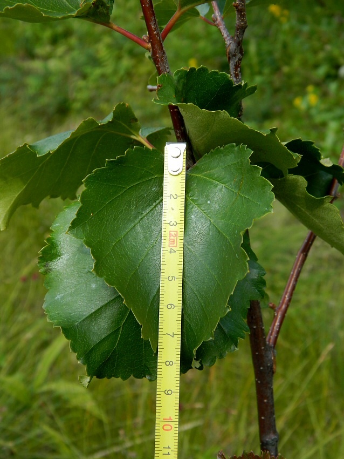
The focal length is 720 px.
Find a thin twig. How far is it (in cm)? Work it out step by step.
Position in the image: (262, 379)
Endpoints: (255, 301), (271, 453)
Span in the image = sqrt((271 - 255)^2 + (453 - 301)^2) = 153 px
Actual span: about 6.4 cm
Depth = focal length * actual span / span in the image = 720 * 6.4 / 153 = 30.1 cm
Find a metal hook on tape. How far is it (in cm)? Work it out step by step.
Position in the image: (175, 157)
Endpoints: (174, 175), (176, 142)
Span in the image = sqrt((176 - 174)^2 + (175 - 142)^2) = 33 px
Actual span: about 1.2 cm
Depth = focal length * actual span / span in the image = 720 * 1.2 / 33 = 26.2 cm
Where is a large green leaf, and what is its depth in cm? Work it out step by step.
Position in the image: (205, 234)
Endpoints: (102, 276), (263, 179)
Span in the image = sqrt((263 - 102)^2 + (276 - 179)^2) = 188 px
Actual span: about 6.5 cm
Depth = focal length * actual span / span in the image = 720 * 6.5 / 188 = 24.9 cm
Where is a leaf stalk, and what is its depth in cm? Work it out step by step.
Position in the image: (125, 34)
Endpoints: (95, 21), (149, 46)
Span in the image = sqrt((149 - 95)^2 + (46 - 21)^2) = 60 px
Actual span: about 2.2 cm
Depth = focal length * actual span / span in the image = 720 * 2.2 / 60 = 26.4 cm
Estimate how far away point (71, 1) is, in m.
0.260
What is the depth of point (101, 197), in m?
0.251
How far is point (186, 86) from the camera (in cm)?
25.4
